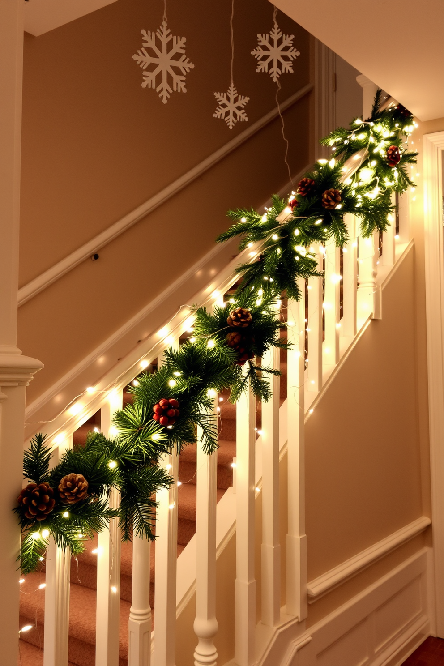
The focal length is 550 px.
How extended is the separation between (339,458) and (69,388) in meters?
1.43

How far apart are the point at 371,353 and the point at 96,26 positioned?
231 centimetres

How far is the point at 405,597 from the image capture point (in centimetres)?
266

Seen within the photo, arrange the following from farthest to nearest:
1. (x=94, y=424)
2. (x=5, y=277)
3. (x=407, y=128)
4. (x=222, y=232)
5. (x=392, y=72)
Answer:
(x=222, y=232) → (x=94, y=424) → (x=407, y=128) → (x=392, y=72) → (x=5, y=277)

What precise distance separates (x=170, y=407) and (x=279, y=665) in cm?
111

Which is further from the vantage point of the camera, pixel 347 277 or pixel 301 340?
pixel 347 277

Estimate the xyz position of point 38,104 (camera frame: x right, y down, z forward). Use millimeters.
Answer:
(-927, -1151, 2791)

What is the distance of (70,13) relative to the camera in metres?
2.33

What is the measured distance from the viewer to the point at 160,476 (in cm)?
134

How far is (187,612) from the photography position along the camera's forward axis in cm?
167

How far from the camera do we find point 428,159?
2.82m

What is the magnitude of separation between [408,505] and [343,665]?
847 mm

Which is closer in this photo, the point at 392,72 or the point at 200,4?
the point at 392,72

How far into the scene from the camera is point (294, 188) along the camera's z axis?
4379mm

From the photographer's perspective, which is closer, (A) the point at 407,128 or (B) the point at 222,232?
(A) the point at 407,128

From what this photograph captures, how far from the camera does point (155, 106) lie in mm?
3365

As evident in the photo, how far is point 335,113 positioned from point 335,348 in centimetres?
290

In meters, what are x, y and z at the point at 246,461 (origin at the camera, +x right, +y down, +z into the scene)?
(0.08, 0.41, 1.75)

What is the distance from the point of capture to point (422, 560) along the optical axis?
280 centimetres

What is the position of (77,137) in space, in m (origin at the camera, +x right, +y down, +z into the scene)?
(-0.77, -1.05, 2.96)

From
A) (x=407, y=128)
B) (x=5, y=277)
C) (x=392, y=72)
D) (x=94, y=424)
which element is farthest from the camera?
(x=94, y=424)

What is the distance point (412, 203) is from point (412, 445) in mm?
1245

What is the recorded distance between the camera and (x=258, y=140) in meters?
4.11
